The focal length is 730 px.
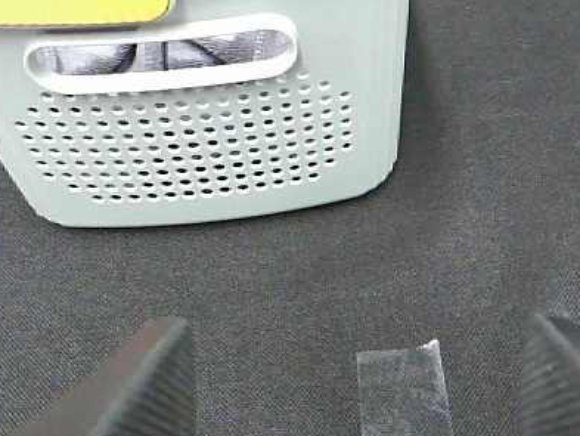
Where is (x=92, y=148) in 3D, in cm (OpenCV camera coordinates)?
(-9.9, -3.5, 37.7)

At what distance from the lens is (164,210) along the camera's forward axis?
42.3cm

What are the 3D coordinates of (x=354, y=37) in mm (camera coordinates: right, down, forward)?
(30, -84, 334)

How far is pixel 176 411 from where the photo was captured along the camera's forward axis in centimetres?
11.2

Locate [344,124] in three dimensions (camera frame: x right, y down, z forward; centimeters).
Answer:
(2.9, -4.9, 38.4)

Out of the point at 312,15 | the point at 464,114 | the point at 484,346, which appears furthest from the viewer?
the point at 464,114

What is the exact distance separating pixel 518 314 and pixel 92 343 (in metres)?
0.229

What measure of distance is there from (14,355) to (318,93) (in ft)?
0.692

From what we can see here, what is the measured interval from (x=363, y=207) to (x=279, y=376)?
0.384ft

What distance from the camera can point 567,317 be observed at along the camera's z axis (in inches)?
15.18

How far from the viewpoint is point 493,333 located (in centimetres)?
38.4

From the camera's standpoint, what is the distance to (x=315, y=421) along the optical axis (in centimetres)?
36.6

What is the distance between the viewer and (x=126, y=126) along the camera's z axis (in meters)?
0.364

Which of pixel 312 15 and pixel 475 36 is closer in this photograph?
pixel 312 15

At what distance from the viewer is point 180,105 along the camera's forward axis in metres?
0.354

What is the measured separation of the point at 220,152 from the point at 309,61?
0.248 ft

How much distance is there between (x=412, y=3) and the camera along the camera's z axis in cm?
55.6

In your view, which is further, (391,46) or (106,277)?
(106,277)

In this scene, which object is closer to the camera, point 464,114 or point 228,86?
point 228,86

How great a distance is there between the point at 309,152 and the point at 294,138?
0.053 ft

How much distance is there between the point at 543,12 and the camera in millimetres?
536

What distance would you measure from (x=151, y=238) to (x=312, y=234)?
95 mm

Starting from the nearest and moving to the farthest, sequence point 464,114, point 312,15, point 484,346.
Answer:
point 312,15 < point 484,346 < point 464,114
